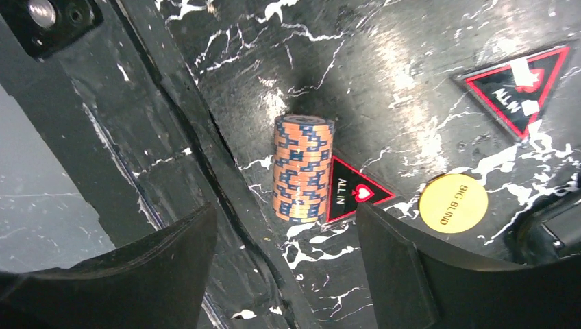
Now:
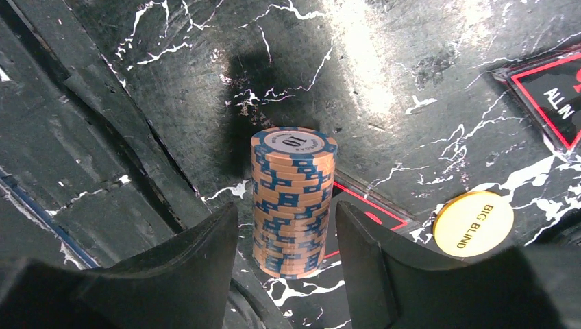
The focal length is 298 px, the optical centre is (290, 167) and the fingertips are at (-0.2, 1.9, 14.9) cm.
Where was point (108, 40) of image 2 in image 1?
[191, 54]
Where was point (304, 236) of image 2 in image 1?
[307, 185]
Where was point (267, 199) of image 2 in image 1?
[282, 156]
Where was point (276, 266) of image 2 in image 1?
[286, 210]
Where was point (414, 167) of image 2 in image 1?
[399, 150]
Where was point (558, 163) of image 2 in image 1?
[520, 152]
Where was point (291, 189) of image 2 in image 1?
[298, 147]
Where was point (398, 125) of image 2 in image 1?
[384, 116]
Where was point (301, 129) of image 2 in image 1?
[312, 116]
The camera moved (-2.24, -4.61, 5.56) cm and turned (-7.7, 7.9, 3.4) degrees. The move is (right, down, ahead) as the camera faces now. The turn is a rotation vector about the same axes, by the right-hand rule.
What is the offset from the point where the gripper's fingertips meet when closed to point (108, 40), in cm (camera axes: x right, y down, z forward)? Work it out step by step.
Match in image 1: (191, 54)
Lens distortion: small
With the camera's turn undone = (191, 54) rotated by (7.7, -7.9, -3.4) degrees = (126, 5)
Shift in y = 5 - 40 = -35 px
Pixels from centre = 5 - 167 = -162 px
Depth = (focal length * move down - pixels from centre * move ahead) / shift = (298 * (-4.61) - (-162) * 5.56) / (-35) = (-1373.78 - (-900.72)) / (-35) = -473.06 / (-35) = 13.5 cm
Right of the camera = (x - centre x) * depth / focal length = (108 - 290) * 13.5 / 298 = -8.2 cm
Down from the camera = (y - centre y) * depth / focal length = (40 - 167) * 13.5 / 298 = -5.8 cm
Offset = (right, down, depth) - fingertips = (-8.2, -5.8, 13.5) - (-0.2, 1.9, 14.9) = (-8.0, -7.7, -1.4) cm
Is that point where the fingertips would close? no
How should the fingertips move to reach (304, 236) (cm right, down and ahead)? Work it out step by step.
Match in image 1: (307, 185)
Lens distortion: small
With the camera's turn undone = (307, 185) rotated by (7.7, -7.9, -3.4) degrees = (266, 145)
Shift in y = 145 - 236 = -91 px
Pixels from centre = 145 - 167 = -22 px
Depth = (focal length * move down - pixels from centre * move ahead) / shift = (298 * (-4.61) - (-22) * 5.56) / (-91) = (-1373.78 - (-122.32)) / (-91) = -1251.46 / (-91) = 13.8 cm
Right of the camera = (x - centre x) * depth / focal length = (304 - 290) * 13.8 / 298 = 0.6 cm
Down from the camera = (y - centre y) * depth / focal length = (236 - 167) * 13.8 / 298 = 3.2 cm
Offset = (right, down, depth) - fingertips = (0.6, 3.2, 13.8) - (-0.2, 1.9, 14.9) = (0.8, 1.3, -1.1) cm
Is that point where the fingertips would close? yes
